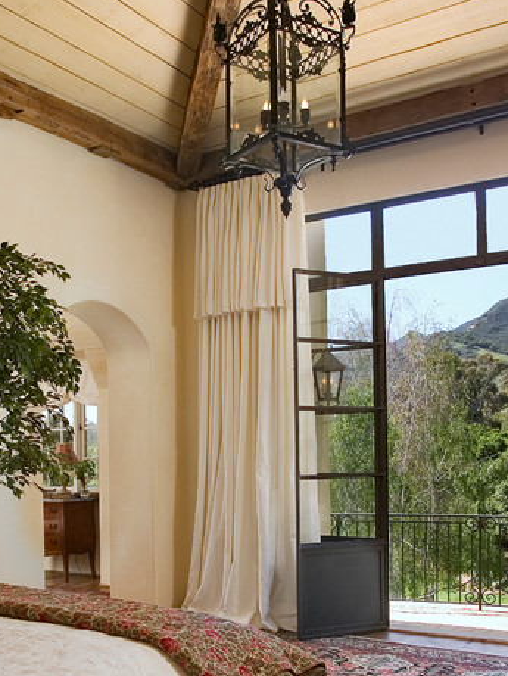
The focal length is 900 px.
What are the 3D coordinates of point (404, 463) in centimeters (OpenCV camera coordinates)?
(152, 128, 916)

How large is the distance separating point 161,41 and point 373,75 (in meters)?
1.34

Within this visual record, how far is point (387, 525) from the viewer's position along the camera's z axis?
6032 mm

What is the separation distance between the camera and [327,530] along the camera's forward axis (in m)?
6.00

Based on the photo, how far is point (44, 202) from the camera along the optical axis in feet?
18.2

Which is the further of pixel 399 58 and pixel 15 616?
pixel 399 58

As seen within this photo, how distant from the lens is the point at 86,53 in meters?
5.16

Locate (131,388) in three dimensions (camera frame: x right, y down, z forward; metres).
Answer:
(-0.90, 0.37, 6.53)

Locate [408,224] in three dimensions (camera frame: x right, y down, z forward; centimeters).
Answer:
(106, -78, 625)

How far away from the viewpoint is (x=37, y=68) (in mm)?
5199

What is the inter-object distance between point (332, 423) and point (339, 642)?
1.41 m

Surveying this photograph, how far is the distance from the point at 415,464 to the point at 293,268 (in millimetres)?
3805

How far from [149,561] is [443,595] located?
3.25m

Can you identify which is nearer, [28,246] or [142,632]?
[142,632]

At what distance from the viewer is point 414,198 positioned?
6.09 m

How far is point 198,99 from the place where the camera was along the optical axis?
226 inches

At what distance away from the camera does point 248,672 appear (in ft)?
8.23

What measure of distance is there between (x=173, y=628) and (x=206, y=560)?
368 cm

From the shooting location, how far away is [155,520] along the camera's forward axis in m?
6.39

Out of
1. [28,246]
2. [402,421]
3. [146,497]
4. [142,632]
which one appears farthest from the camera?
[402,421]

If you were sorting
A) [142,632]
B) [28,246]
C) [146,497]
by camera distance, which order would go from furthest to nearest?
[146,497]
[28,246]
[142,632]

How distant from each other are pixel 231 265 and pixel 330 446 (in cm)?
144
